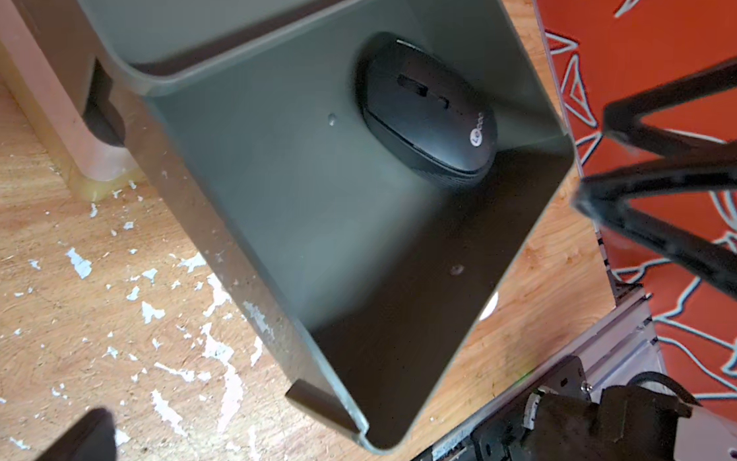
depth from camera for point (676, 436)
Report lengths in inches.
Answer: About 16.8 inches.
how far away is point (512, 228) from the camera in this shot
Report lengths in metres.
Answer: About 0.245 metres.
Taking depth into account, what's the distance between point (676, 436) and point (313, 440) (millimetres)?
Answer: About 309 millimetres.
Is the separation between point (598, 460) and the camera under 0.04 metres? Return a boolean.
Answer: False
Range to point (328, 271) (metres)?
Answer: About 0.224 metres.
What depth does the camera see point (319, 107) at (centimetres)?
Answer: About 22.5 centimetres.
